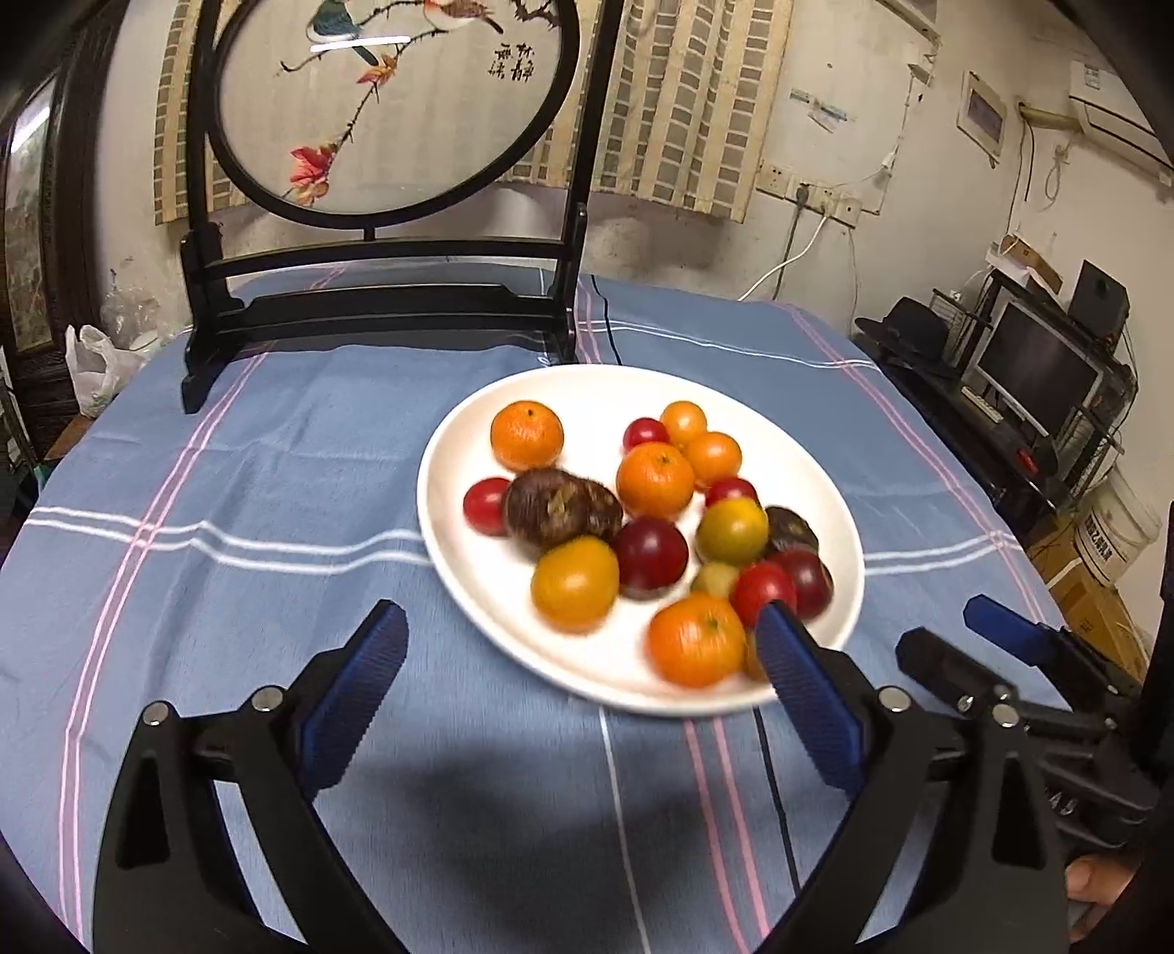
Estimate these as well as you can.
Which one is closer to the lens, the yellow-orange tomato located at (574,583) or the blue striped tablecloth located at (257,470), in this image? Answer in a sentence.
The nearer to the camera, of the yellow-orange tomato located at (574,583) and the blue striped tablecloth located at (257,470), is the yellow-orange tomato.
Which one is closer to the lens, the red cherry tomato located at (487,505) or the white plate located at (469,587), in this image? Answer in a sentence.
The nearer to the camera, of the red cherry tomato located at (487,505) and the white plate located at (469,587), is the white plate.
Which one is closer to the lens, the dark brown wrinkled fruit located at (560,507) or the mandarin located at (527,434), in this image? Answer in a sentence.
The nearer to the camera, of the dark brown wrinkled fruit located at (560,507) and the mandarin located at (527,434), is the dark brown wrinkled fruit.
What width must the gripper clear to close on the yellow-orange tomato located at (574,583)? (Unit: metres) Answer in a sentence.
Edge to edge, the yellow-orange tomato located at (574,583) spans 0.037 metres.
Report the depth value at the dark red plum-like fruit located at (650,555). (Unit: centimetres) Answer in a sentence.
The dark red plum-like fruit located at (650,555) appears at a camera distance of 20.1 centimetres.
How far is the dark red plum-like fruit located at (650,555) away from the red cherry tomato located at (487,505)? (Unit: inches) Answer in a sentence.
Taking depth into account, the dark red plum-like fruit located at (650,555) and the red cherry tomato located at (487,505) are 3.3 inches apart.
